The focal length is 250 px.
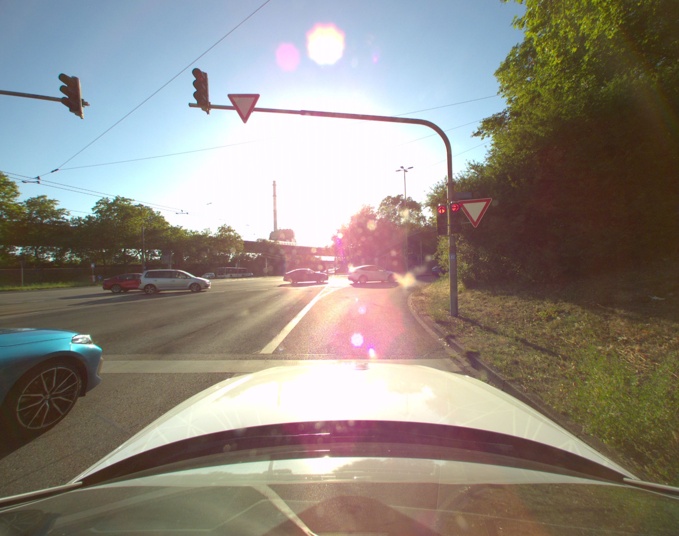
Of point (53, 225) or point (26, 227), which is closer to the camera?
point (26, 227)

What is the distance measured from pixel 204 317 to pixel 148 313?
9.08 ft

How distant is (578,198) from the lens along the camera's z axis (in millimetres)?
6472

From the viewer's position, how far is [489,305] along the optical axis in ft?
24.1

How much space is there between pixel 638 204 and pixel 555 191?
1.62 m

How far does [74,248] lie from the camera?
5765 centimetres

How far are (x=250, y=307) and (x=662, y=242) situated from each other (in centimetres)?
1208

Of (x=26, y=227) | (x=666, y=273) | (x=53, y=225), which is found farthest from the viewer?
(x=53, y=225)

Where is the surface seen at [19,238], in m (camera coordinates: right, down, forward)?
(-65.41, -5.55, 51.16)

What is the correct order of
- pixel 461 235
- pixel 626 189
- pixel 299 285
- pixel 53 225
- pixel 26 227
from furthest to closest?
pixel 53 225 → pixel 26 227 → pixel 299 285 → pixel 461 235 → pixel 626 189

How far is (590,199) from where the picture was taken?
6.50 metres

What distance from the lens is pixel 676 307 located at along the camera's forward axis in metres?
4.00

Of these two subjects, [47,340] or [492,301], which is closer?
[47,340]

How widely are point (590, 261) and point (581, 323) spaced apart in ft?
8.30

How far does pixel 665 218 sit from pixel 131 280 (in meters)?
27.6

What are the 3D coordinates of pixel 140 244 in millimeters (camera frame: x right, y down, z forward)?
(-44124, -4646, 55101)

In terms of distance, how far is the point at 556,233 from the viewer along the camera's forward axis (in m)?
7.32

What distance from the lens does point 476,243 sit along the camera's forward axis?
9273 mm

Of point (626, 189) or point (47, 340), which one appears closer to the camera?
point (47, 340)

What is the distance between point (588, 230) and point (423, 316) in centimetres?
500

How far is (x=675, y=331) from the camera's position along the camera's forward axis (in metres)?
3.54

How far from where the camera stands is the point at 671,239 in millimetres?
5732

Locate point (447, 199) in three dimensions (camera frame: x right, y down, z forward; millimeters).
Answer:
(2858, -1819, 7023)
